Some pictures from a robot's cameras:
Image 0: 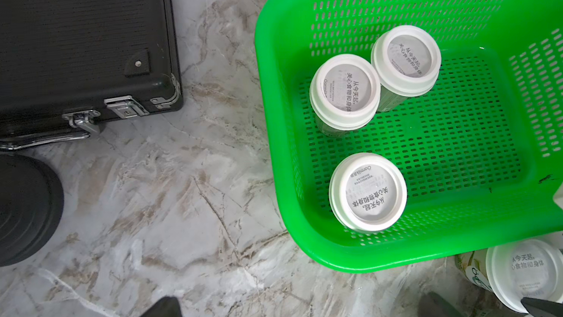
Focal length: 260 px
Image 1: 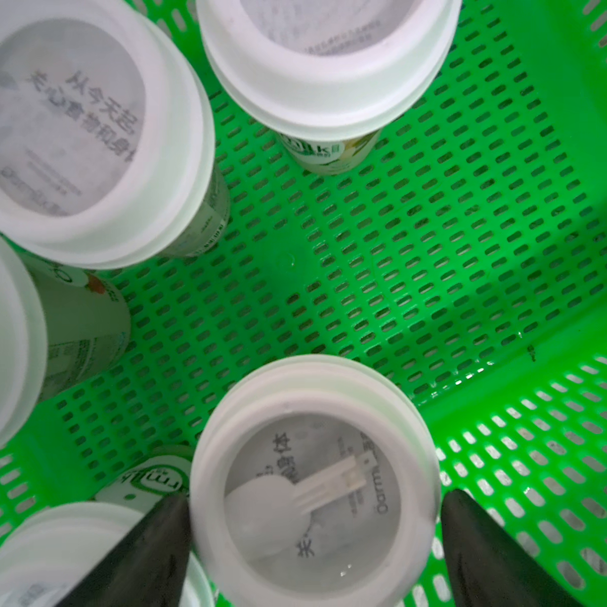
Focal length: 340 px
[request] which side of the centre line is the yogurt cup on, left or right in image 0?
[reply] Right.
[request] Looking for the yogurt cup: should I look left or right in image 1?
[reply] Left.
